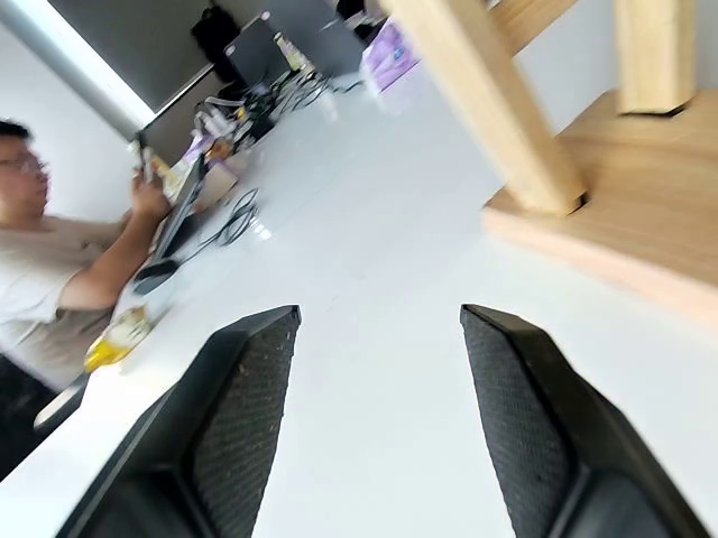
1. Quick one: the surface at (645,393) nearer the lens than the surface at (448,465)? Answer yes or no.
yes
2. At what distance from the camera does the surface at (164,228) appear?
32.7 in
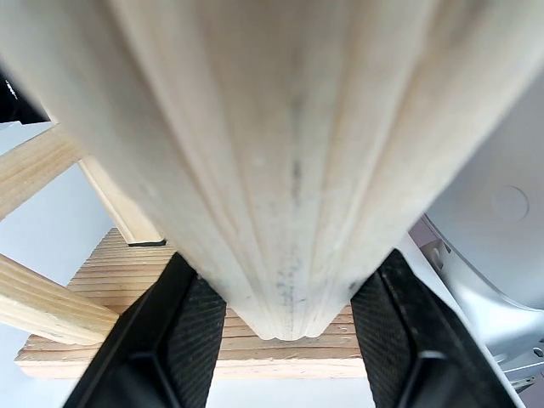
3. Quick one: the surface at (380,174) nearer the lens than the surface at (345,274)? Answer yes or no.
yes
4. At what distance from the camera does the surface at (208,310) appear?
2.6 in
